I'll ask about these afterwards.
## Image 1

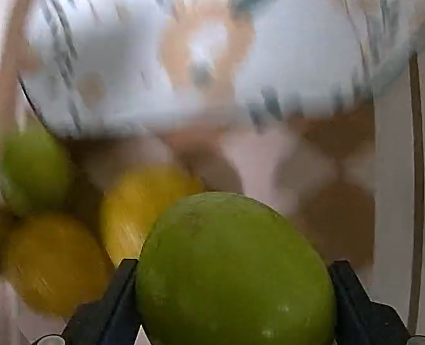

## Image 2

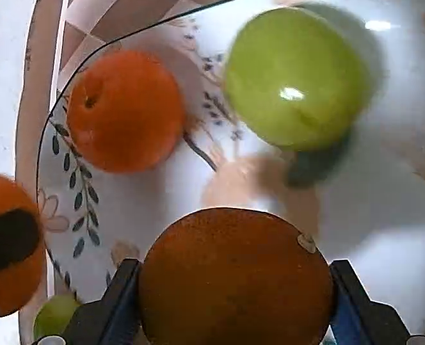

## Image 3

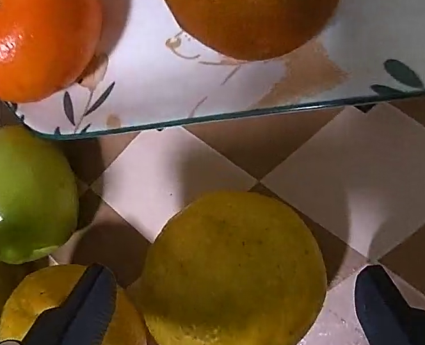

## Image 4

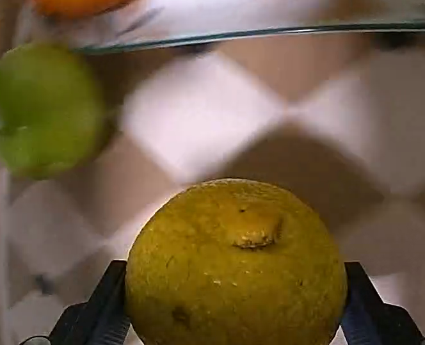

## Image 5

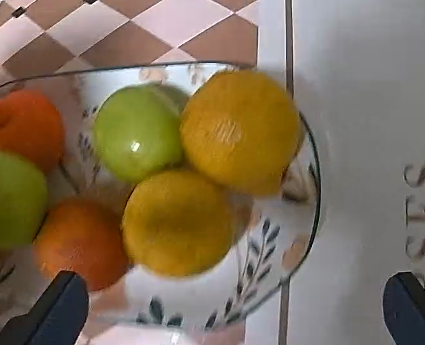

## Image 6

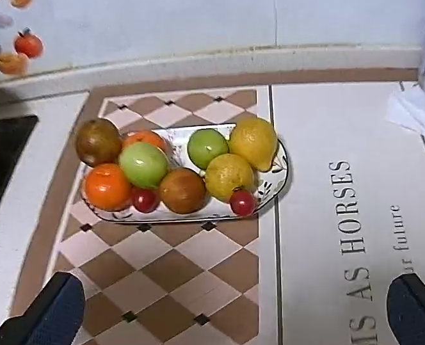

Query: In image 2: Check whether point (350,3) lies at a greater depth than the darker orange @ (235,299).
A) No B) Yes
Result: B)
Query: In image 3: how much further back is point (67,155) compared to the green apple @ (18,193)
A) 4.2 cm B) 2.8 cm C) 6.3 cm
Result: A)
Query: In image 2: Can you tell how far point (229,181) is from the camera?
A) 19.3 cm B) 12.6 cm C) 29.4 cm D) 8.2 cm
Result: A)
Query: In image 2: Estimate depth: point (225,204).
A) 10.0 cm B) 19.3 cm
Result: B)
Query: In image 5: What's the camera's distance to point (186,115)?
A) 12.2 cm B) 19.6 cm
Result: B)
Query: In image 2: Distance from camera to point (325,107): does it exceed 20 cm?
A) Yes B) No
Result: B)
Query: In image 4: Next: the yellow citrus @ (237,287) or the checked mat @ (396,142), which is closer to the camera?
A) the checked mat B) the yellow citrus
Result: B)
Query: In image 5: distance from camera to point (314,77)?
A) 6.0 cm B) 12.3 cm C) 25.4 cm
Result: C)
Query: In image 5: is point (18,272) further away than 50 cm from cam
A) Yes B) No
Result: B)
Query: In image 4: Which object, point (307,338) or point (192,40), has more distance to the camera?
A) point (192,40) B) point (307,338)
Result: A)
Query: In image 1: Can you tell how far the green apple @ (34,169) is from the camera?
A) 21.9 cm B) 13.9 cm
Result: A)
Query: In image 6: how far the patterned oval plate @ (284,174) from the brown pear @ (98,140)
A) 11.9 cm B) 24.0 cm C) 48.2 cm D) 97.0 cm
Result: B)
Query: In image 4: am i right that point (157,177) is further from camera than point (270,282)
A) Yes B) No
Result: A)
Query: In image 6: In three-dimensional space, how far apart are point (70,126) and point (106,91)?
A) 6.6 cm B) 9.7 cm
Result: B)
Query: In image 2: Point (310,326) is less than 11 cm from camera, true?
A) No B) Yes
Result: B)
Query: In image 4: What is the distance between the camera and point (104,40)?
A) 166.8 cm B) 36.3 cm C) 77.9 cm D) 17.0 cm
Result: D)
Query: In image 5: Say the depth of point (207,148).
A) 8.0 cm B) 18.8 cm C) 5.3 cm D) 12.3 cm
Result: B)
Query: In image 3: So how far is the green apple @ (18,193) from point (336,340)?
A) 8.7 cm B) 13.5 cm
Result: B)
